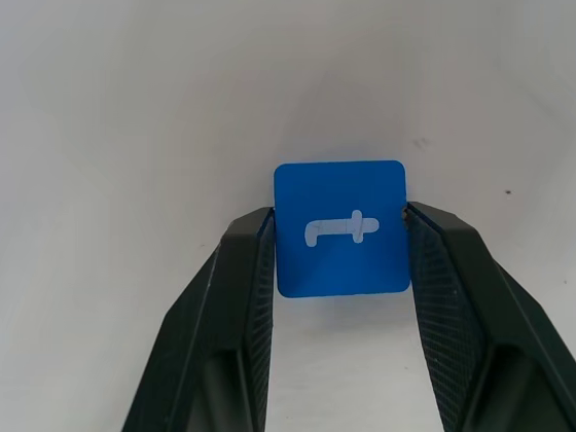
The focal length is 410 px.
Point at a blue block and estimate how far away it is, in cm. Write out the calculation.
Pixel: (340, 231)
Endpoints: (338, 162), (344, 294)
Apparent size = √((344 - 338)² + (294 - 162)²) = 132 px
Physical size ≈ 3.1 cm
Depth = focal length · physical size / apparent size = 410 · 3.1 / 132 = 9.6 cm
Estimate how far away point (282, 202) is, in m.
0.095
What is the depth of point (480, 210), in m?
0.110
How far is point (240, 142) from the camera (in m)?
0.110
